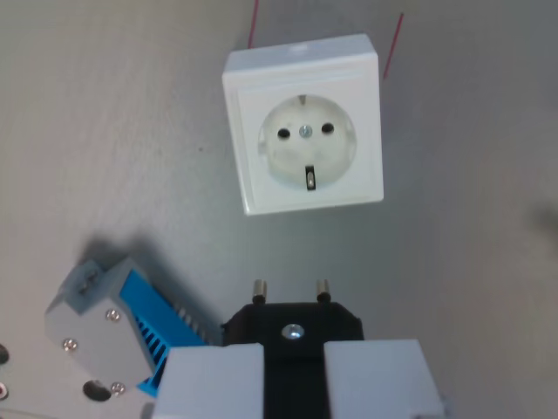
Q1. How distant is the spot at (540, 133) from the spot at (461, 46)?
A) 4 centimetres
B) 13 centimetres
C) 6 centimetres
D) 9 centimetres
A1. C)

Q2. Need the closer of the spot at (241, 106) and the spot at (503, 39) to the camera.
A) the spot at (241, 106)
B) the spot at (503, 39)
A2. A)

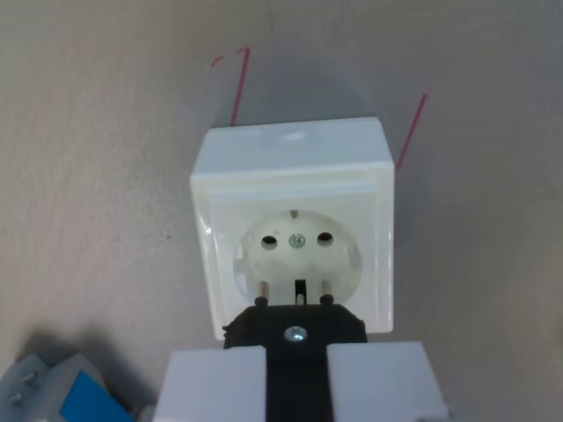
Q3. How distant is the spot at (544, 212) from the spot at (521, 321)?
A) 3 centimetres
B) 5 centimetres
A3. B)

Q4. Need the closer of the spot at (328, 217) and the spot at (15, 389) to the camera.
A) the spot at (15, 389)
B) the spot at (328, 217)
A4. B)

